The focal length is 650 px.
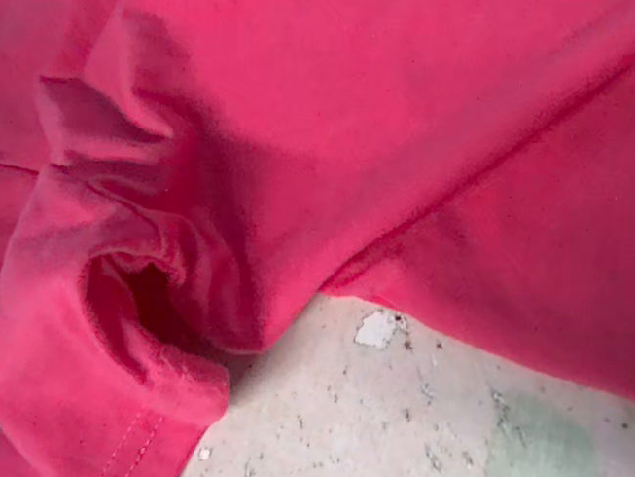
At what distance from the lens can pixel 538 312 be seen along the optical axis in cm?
16.4

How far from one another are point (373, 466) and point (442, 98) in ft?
0.33

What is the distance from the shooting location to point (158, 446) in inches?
8.50

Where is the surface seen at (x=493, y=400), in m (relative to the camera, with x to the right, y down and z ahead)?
(0.048, 0.041, 0.171)

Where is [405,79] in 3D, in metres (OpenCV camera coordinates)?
(0.028, -0.044, 0.194)

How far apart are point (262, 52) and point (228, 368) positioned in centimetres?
9.9

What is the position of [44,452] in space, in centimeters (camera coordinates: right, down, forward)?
(-8.0, 6.1, 21.2)

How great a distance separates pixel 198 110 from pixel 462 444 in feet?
0.44

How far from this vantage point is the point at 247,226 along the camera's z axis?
217 mm

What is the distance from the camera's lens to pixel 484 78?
180mm

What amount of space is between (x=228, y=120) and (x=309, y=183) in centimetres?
3.8

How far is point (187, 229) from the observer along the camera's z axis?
0.20 metres

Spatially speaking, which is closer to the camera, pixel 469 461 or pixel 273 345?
pixel 469 461

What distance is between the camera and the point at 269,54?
221mm

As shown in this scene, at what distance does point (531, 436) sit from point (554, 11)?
0.349 ft

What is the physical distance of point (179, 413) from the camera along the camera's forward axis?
0.658ft

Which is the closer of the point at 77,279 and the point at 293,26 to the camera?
the point at 77,279

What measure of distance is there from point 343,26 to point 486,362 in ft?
0.35

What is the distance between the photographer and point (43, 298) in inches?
7.52

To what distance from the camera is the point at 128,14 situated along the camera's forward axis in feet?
0.78
